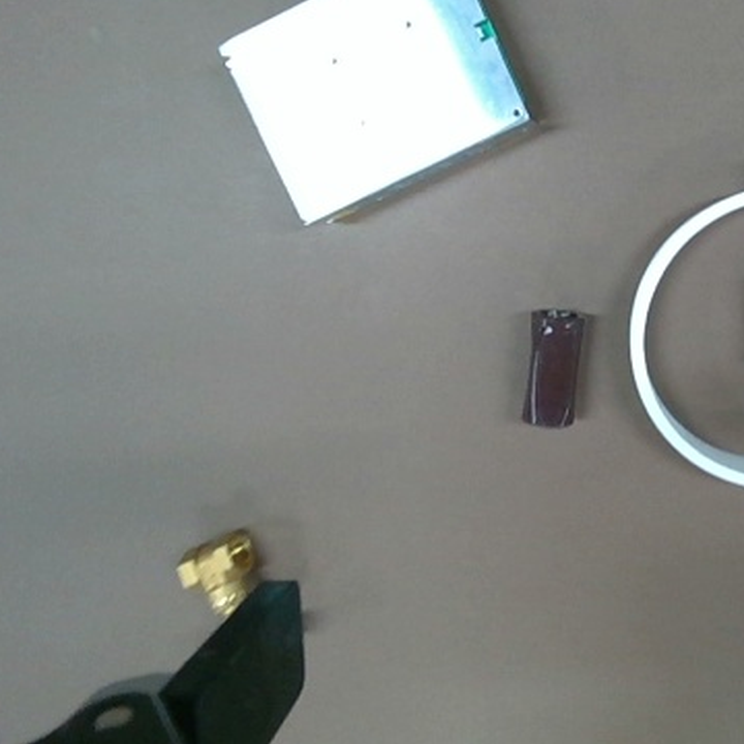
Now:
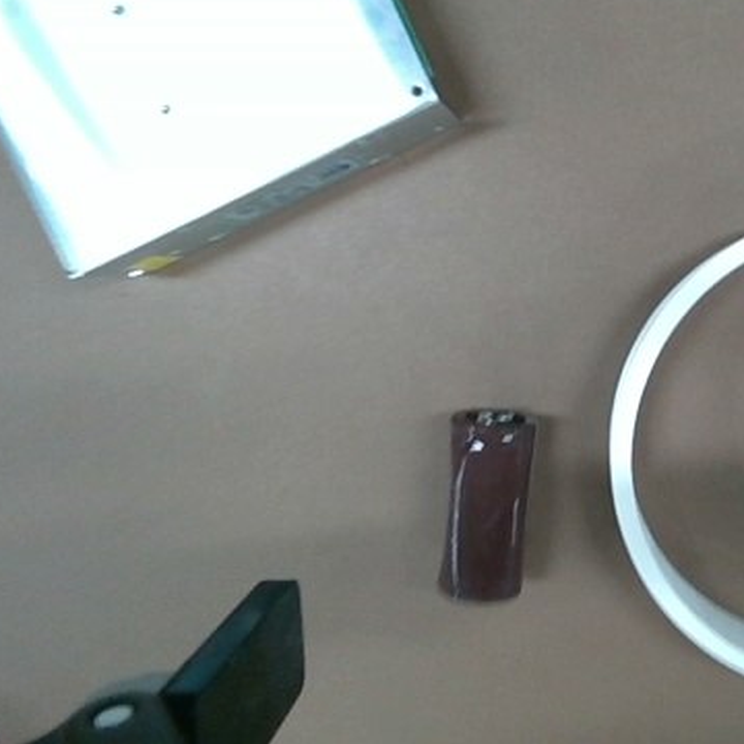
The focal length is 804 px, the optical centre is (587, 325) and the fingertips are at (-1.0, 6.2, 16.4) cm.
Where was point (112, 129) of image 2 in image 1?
[323, 138]
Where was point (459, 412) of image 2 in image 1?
[536, 310]
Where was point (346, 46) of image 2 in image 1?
[472, 86]
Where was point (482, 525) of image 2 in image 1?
[550, 380]
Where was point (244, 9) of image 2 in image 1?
[409, 63]
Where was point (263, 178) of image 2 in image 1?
[419, 167]
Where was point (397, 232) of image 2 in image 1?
[496, 196]
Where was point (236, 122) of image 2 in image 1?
[401, 133]
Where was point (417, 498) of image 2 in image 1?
[508, 364]
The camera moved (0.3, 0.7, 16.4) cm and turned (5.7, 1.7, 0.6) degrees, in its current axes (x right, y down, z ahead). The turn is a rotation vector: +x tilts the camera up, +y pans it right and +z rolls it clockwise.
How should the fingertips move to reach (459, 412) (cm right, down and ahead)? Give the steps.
In image 1: (536, 310)
Lens distortion: small
Without the rotation = (536, 310) rotated by (-5.7, -1.7, -0.6) degrees = (512, 391)
Shift in x = 512 - 459 = 53 px
Pixels from centre = 512 - 587 = -75 px
Depth = (focal length * move right - pixels from centre * move ahead) / shift = (804 * 0.3 - (-75) * 16.4) / 53 = (241.2 - (-1230)) / 53 = 1471.2 / 53 = 27.8 cm
Right of the camera = (x - centre x) * depth / focal length = (459 - 587) * 27.8 / 804 = -4.4 cm
Down from the camera = (y - centre y) * depth / focal length = (412 - 325) * 27.8 / 804 = 3.0 cm
From the fingertips = (right, down, depth) - fingertips = (-4.4, 3.0, 27.8) - (-1.0, 6.2, 16.4) = (-3.4, -3.2, 11.4) cm
Is that point where the fingertips would close? no
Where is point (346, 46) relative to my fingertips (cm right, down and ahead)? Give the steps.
In image 1: (472, 86)
Lens distortion: small
Without the rotation = (472, 86) rotated by (-5.7, -1.7, -0.6) degrees = (449, 171)
Shift in y = 171 - 46 = 125 px
Pixels from centre = 171 - 325 = -154 px
Depth = (focal length * move down - pixels from centre * move ahead) / shift = (804 * 0.7 - (-154) * 16.4) / 125 = (562.8 - (-2525.6)) / 125 = 3088.4 / 125 = 24.7 cm
Right of the camera = (x - centre x) * depth / focal length = (346 - 587) * 24.7 / 804 = -7.4 cm
Down from the camera = (y - centre y) * depth / focal length = (46 - 325) * 24.7 / 804 = -8.6 cm
From the fingertips = (right, down, depth) - fingertips = (-7.4, -8.6, 24.7) - (-1.0, 6.2, 16.4) = (-6.4, -14.8, 8.3) cm
Is that point where the fingertips would close? no
